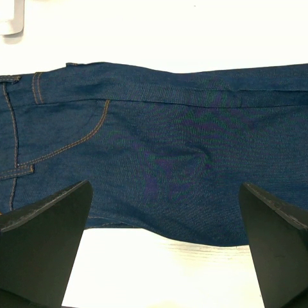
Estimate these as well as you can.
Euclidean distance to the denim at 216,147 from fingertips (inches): 7.0
